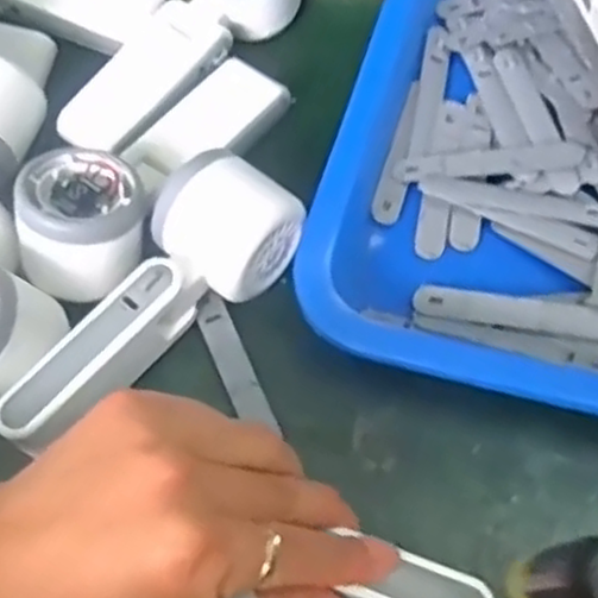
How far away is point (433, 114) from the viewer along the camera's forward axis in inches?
18.49

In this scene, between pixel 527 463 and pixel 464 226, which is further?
pixel 464 226

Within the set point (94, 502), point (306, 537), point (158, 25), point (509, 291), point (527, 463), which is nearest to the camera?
point (94, 502)

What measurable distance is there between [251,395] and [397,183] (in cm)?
13.5

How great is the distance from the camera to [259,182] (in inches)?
15.62

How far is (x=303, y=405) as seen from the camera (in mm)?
403

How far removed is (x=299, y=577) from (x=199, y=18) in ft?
1.047

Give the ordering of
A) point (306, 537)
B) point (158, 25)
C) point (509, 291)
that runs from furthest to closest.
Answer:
point (158, 25)
point (509, 291)
point (306, 537)

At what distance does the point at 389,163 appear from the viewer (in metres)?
0.452

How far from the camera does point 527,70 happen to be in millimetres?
473

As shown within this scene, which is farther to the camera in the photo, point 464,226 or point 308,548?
point 464,226

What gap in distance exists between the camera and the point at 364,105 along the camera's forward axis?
437 millimetres

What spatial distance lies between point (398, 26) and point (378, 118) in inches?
2.12

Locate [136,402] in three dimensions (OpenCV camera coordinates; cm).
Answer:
(-5.7, 3.6, 30.1)

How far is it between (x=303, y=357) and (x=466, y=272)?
3.57 inches

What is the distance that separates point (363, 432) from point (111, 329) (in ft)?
0.400

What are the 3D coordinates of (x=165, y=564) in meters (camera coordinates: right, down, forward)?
(-0.041, 0.081, 0.266)

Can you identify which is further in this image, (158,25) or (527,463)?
(158,25)

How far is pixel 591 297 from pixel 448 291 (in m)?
0.065

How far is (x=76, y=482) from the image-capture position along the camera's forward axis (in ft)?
0.936

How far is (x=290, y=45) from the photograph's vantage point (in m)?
0.523

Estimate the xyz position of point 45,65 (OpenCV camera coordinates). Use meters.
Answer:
(-0.142, -0.131, 0.486)

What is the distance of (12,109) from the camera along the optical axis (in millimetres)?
456
